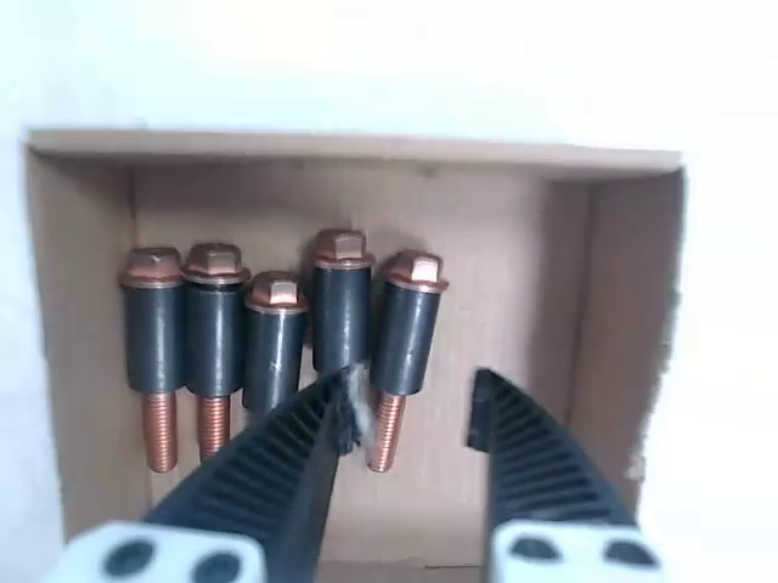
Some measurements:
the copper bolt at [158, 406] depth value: 18 centimetres.
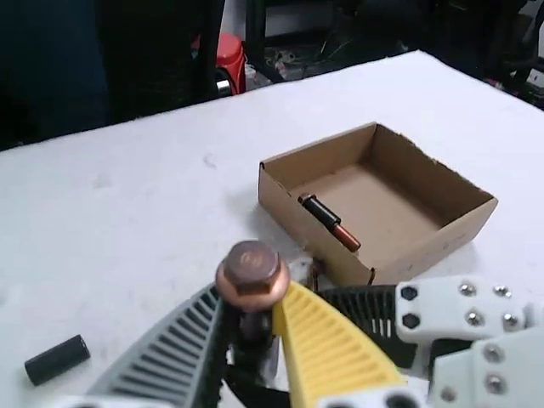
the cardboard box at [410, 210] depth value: 47 centimetres.
